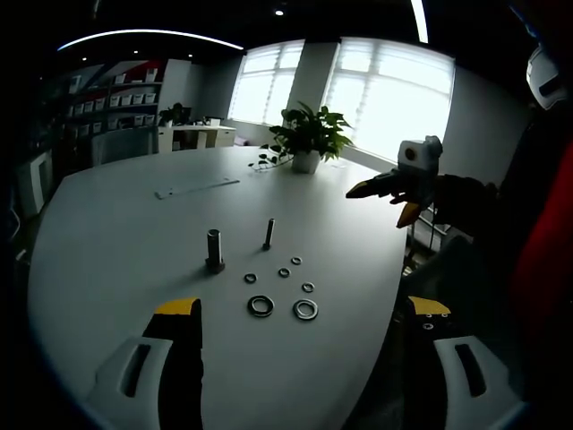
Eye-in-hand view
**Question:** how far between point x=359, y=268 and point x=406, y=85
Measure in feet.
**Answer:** 8.3

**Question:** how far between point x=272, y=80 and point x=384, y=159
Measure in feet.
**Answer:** 8.0

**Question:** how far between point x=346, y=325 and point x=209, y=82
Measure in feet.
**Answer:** 17.6

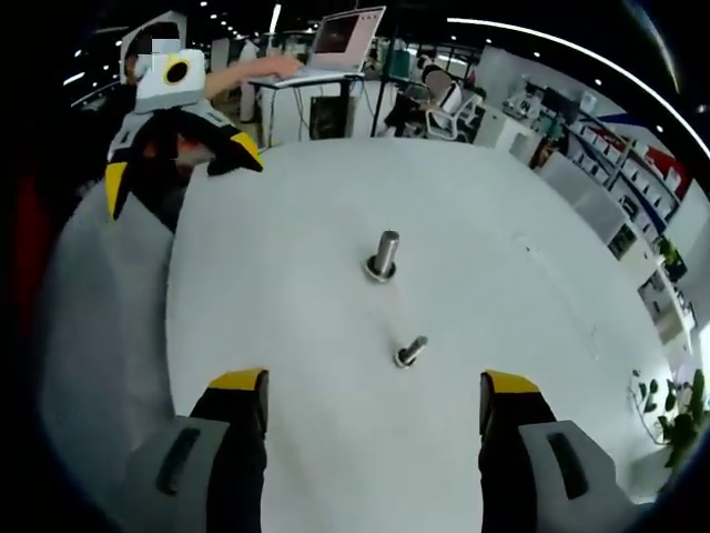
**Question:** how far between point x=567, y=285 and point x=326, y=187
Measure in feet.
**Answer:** 1.6

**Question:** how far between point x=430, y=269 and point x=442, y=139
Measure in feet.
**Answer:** 7.1

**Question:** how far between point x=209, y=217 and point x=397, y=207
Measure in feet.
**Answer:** 1.0

